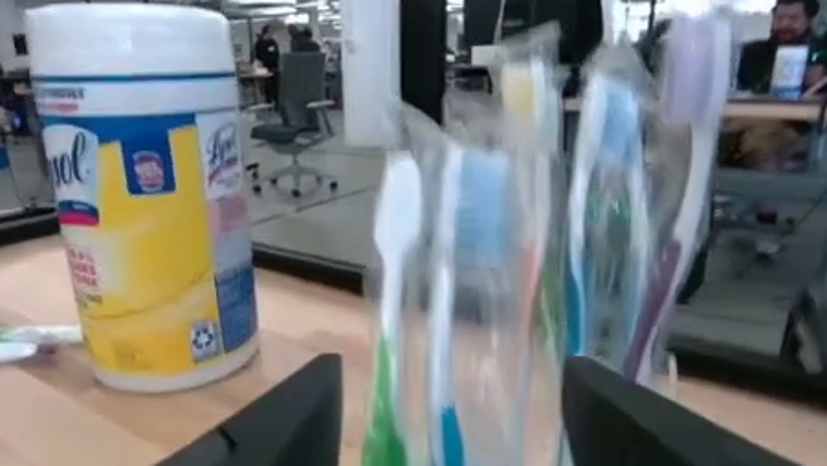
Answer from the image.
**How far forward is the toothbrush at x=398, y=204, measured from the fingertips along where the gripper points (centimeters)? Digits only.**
5.8

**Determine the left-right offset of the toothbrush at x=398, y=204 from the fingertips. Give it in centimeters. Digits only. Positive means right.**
-1.0

